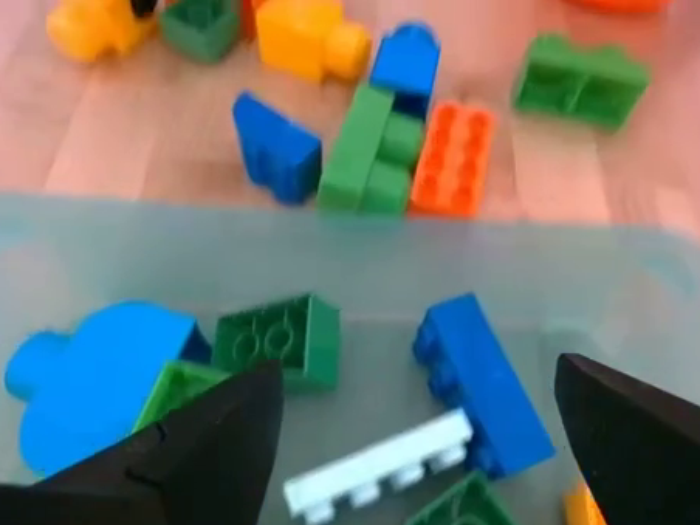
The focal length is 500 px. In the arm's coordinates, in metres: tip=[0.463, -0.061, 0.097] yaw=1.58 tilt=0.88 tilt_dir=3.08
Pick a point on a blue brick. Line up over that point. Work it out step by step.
Blue brick: pixel (476, 384)
Where the gripper would land: (383, 443)
Error right in the image ~ 0.033 m
Error up in the image ~ 0.021 m
Image right, in the arm's axes = (cos(yaw), sin(yaw)) = (cos(1.58), sin(1.58)) = (-0.009, 1.000)
Image up, in the arm's axes = (-sin(yaw), cos(yaw)) = (-1.000, -0.009)
Move = error right * image right + error up * image up = 0.033 * (-0.009, 1.000) + 0.021 * (-1.000, -0.009) = (-0.021, 0.033) m
Target = tip + move = (0.463, -0.061) + (-0.021, 0.033) = (0.442, -0.028) m
Distance to move = sqrt((-0.021)**2 + 0.033**2) = 0.039 m
Already lined up (within 0.02 m)? 0.039 >= 0.02, so no
